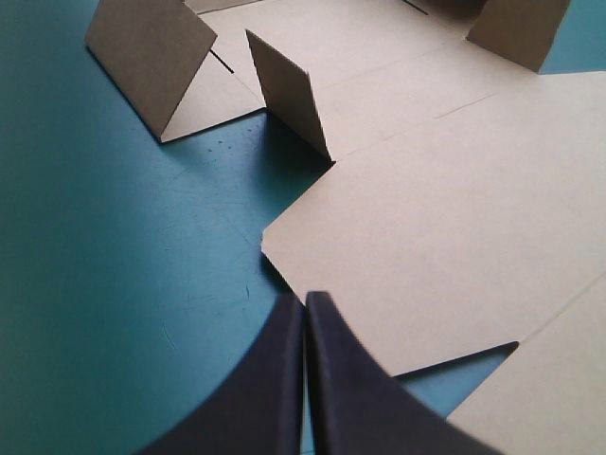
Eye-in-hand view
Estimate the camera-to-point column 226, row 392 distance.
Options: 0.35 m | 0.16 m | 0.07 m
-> 0.07 m
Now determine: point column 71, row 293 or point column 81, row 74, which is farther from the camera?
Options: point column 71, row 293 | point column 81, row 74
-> point column 81, row 74
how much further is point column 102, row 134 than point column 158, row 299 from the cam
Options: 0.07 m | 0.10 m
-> 0.10 m
